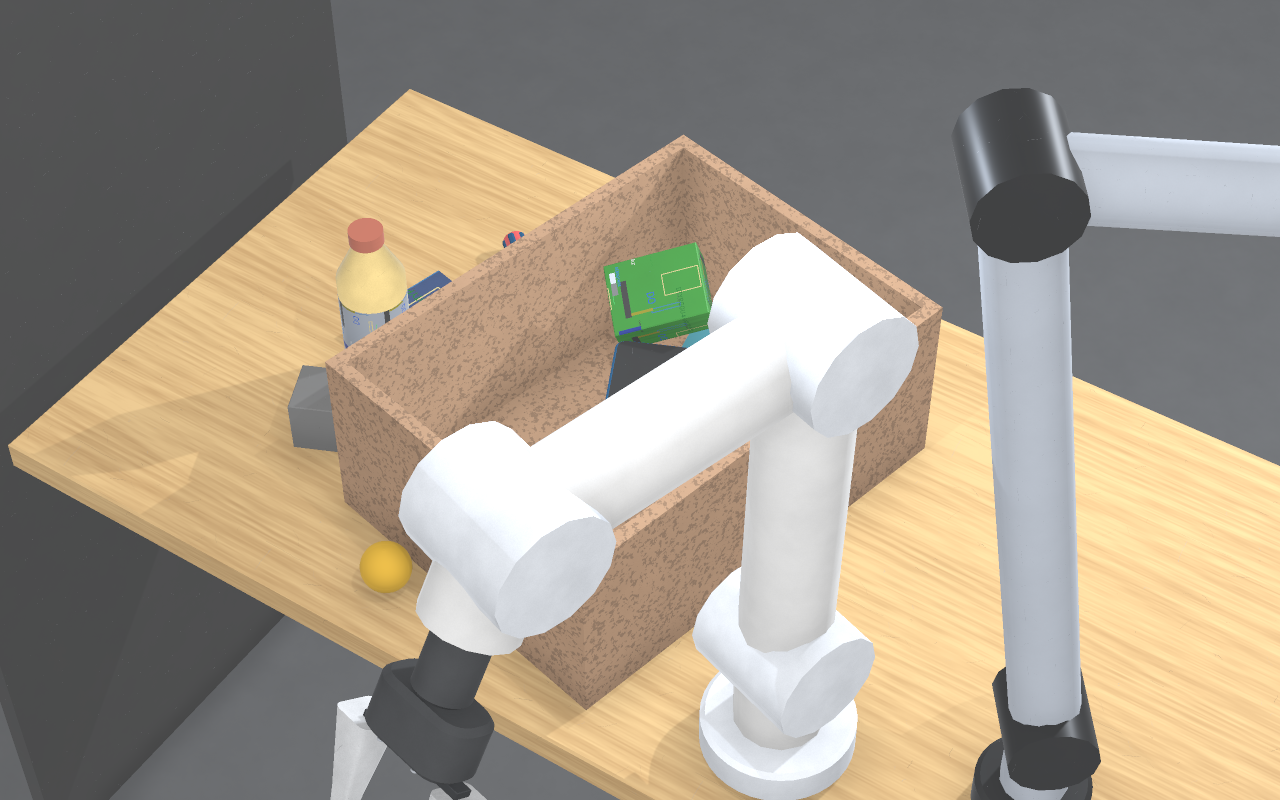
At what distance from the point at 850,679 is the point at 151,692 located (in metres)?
1.14

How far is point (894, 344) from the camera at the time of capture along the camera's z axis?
149.2 centimetres

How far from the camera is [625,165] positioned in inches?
133.35

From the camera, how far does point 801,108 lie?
11.397ft

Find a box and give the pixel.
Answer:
[659,295]

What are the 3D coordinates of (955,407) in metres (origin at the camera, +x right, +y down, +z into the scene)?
(0.277, 0.007, 2.078)

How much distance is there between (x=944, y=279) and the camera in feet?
10.58

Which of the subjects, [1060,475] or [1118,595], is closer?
[1060,475]

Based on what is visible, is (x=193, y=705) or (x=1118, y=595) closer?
(x=1118, y=595)

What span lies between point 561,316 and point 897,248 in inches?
50.48

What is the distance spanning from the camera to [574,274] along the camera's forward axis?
2.04 metres

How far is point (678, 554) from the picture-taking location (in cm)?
182.5

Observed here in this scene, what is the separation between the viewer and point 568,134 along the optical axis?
3434 mm

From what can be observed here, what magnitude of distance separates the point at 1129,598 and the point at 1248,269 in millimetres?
1418

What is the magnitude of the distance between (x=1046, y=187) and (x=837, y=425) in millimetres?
271

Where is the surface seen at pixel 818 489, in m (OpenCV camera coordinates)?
(0.119, 0.060, 1.577)

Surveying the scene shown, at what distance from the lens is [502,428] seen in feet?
4.81

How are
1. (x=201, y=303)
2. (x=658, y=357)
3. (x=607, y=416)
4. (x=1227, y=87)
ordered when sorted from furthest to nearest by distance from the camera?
(x=1227, y=87) → (x=201, y=303) → (x=658, y=357) → (x=607, y=416)
